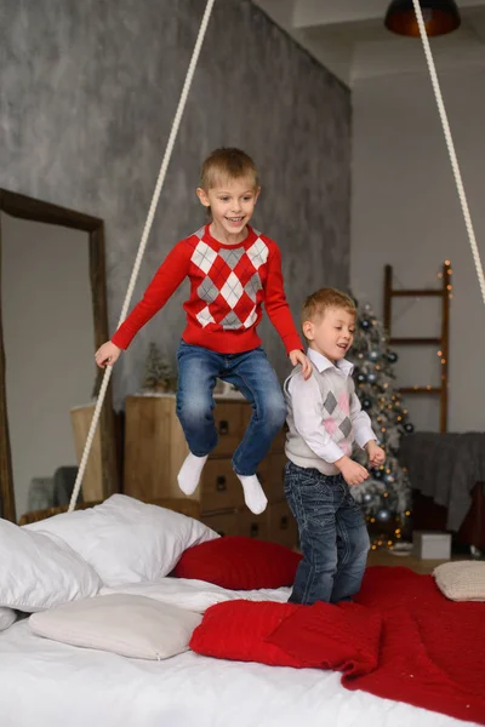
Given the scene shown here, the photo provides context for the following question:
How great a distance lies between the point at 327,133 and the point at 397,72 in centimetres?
100

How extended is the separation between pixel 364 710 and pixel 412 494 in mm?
5168

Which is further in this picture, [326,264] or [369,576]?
[326,264]

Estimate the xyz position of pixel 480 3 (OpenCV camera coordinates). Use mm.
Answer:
(1730, -2619, 6840)

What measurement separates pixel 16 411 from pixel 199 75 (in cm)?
294

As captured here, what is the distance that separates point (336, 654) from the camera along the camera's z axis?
241 centimetres

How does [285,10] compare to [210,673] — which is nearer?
[210,673]

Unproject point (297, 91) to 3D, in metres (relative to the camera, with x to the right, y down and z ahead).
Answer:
(0.45, -2.20, 7.61)

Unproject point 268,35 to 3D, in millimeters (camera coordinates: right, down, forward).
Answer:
(197, -2476, 7113)

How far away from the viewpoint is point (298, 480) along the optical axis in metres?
3.13

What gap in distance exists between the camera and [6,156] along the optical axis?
4316mm

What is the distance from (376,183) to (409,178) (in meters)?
0.31

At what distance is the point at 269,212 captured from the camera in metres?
7.10

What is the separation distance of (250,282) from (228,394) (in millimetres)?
2646

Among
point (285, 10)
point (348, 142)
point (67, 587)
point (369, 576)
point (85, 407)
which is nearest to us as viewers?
point (67, 587)

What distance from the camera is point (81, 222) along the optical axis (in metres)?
4.82

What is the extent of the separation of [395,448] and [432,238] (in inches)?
88.4

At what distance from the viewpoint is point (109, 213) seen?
5145mm

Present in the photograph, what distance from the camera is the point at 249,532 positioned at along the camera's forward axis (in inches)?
222

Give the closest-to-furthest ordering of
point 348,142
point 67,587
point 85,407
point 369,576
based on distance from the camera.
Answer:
point 67,587 < point 369,576 < point 85,407 < point 348,142

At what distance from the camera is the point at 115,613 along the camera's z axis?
2.67 meters

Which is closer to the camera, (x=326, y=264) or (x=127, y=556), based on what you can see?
(x=127, y=556)

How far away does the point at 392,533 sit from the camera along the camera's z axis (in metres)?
7.27
